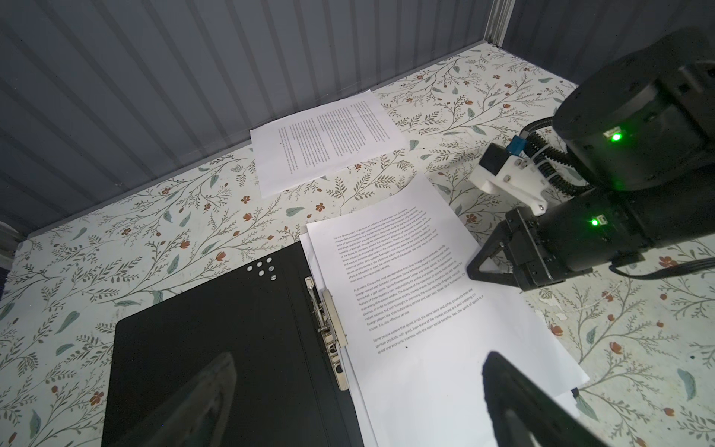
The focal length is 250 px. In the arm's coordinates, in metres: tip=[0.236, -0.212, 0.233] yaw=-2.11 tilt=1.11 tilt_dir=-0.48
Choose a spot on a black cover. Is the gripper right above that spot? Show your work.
Black cover: at (244, 314)
Where the gripper would land: (378, 404)
Gap right in the image ≈ -0.175 m
Gap up in the image ≈ 0.097 m
Image right, in the arm's axes = (cos(yaw), sin(yaw)) = (cos(-2.11), sin(-2.11)) = (-0.513, -0.858)
Image up, in the arm's axes = (-sin(yaw), cos(yaw)) = (0.858, -0.513)
Move = gap right × image right + gap up × image up = -0.175 × (-0.513, -0.858) + 0.097 × (0.858, -0.513) = (0.173, 0.100) m
New position = tip + move = (0.236, -0.212) + (0.173, 0.100) = (0.409, -0.112) m
Length of the move = √(0.173² + 0.100²) = 0.200 m
Lined up (within 0.02 m)? 0.200 ≥ 0.02, so no
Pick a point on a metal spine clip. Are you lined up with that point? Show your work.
Metal spine clip: at (331, 332)
Where the gripper would land: (378, 404)
Gap right in the image ≈ -0.053 m
Gap up in the image ≈ 0.069 m
Image right, in the arm's axes = (cos(yaw), sin(yaw)) = (cos(-2.11), sin(-2.11)) = (-0.513, -0.858)
Image up, in the arm's axes = (-sin(yaw), cos(yaw)) = (0.858, -0.513)
Move = gap right × image right + gap up × image up = -0.053 × (-0.513, -0.858) + 0.069 × (0.858, -0.513) = (0.086, 0.010) m
New position = tip + move = (0.236, -0.212) + (0.086, 0.010) = (0.322, -0.202) m
Length of the move = √(0.086² + 0.010²) = 0.087 m
Lined up (within 0.02 m)? 0.087 ≥ 0.02, so no
